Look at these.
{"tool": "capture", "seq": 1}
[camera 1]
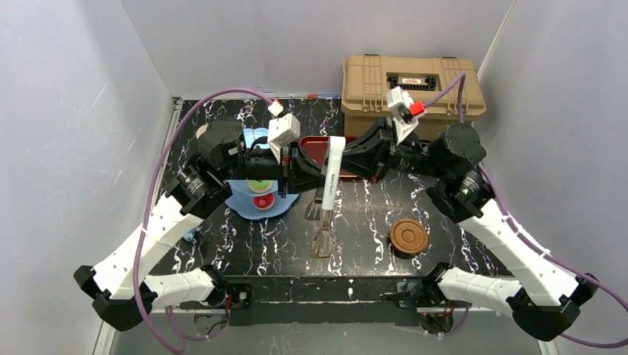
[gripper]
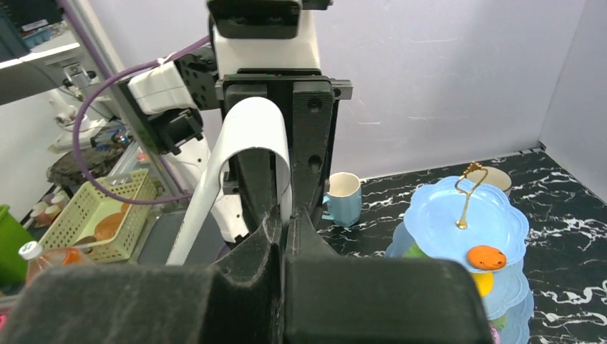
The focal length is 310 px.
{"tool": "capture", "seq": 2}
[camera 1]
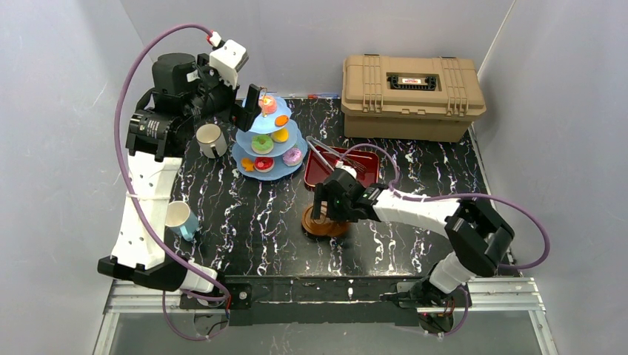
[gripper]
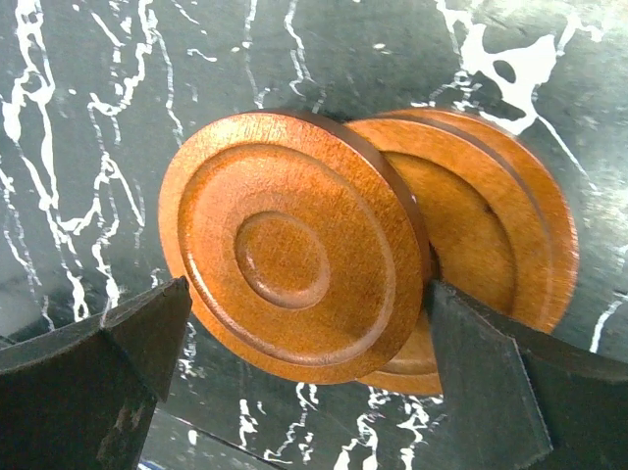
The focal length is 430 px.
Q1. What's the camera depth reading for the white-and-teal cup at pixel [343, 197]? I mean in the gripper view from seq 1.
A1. 65.5 centimetres, roughly.

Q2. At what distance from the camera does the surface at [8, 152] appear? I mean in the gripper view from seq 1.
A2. Close to 200.8 centimetres.

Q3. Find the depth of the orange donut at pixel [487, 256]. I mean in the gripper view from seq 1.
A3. About 38.8 centimetres.

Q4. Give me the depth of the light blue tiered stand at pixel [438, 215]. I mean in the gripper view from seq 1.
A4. 45.1 centimetres from the camera.

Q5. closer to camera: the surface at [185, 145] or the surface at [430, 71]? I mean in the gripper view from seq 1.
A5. Pretty sure it's the surface at [185, 145].

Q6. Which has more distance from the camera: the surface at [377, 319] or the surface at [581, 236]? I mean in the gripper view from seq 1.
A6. The surface at [581, 236] sits farther back.

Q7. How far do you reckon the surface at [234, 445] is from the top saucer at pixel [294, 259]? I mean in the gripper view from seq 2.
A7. That's roughly 18.2 centimetres.

